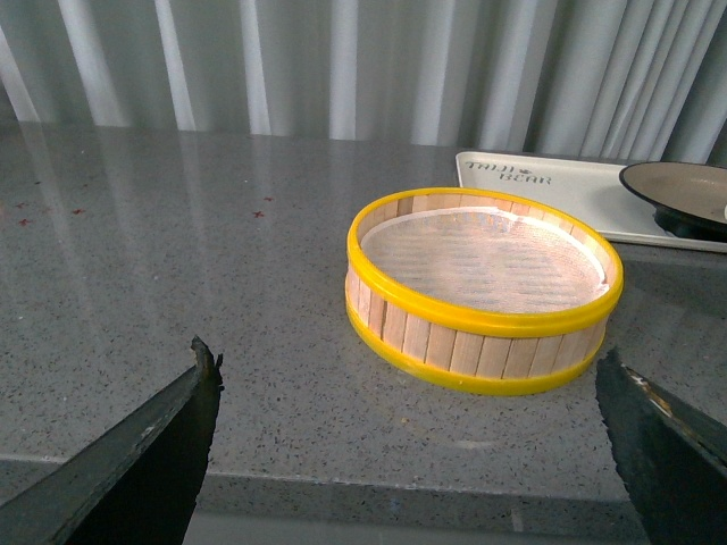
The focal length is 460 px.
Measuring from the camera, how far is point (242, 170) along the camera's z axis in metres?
0.67

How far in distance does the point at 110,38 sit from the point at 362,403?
2.584ft

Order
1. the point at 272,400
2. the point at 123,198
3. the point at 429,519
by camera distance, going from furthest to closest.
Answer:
1. the point at 123,198
2. the point at 272,400
3. the point at 429,519

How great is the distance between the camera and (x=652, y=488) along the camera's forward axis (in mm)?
83

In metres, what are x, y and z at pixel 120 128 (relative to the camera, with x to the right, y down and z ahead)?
(-0.442, -0.277, 0.822)

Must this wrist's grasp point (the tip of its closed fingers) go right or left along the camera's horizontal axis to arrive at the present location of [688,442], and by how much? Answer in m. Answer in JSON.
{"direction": "right", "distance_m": 0.045}

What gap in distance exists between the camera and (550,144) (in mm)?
812

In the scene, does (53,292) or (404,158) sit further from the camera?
(404,158)

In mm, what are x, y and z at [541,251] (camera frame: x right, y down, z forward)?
(168, -27, 426)

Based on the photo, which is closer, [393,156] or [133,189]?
[133,189]

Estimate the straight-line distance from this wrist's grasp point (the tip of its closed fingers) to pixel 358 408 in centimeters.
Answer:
20.5

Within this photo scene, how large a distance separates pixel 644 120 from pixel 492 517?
0.78 metres

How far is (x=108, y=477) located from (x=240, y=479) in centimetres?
21.1

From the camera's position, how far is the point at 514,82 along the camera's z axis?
2.431 feet

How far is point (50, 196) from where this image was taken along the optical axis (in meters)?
0.56

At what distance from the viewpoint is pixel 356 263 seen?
0.34 meters

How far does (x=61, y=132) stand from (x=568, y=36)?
2.868ft

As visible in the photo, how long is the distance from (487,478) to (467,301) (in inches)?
5.47

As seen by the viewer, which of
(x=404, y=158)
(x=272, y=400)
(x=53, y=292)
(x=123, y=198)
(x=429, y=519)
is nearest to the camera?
(x=429, y=519)

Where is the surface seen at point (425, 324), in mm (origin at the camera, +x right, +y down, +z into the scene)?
(41, 29, 297)

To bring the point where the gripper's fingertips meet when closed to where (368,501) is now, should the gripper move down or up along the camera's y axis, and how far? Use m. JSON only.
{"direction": "down", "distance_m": 0.104}

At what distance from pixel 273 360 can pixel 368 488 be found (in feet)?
0.39

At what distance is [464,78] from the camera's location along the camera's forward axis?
752 millimetres

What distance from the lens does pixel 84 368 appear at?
0.32 m

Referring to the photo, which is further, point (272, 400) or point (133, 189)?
point (133, 189)

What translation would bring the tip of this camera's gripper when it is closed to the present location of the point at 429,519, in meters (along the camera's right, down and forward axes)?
(0.030, 0.116, 0.158)

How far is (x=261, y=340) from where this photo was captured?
1.146ft
